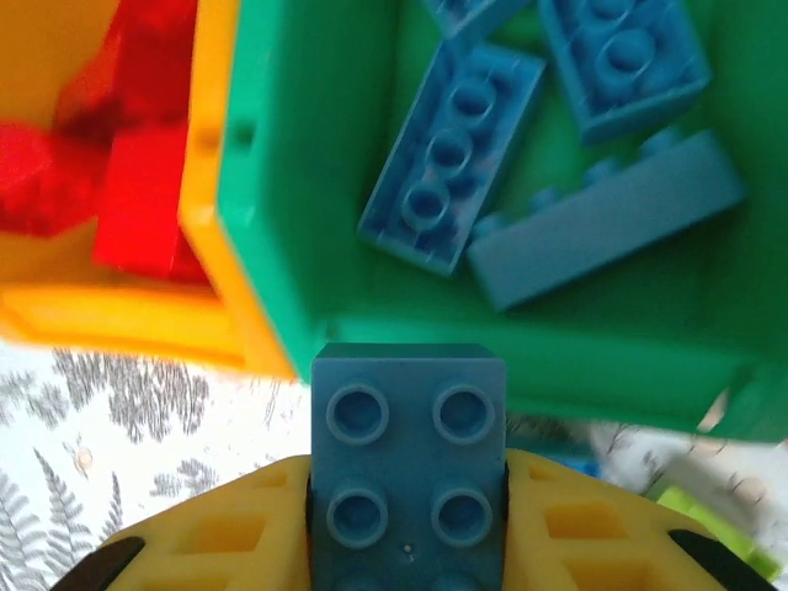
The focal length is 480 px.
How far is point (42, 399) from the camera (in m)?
0.21
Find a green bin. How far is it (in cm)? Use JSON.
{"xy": [337, 97], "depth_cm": 12.5}
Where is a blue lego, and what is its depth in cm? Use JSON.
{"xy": [633, 67], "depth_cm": 12.8}
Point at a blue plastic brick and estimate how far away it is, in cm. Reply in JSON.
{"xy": [409, 419], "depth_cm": 7.9}
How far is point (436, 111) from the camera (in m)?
0.14
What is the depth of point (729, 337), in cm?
10.8
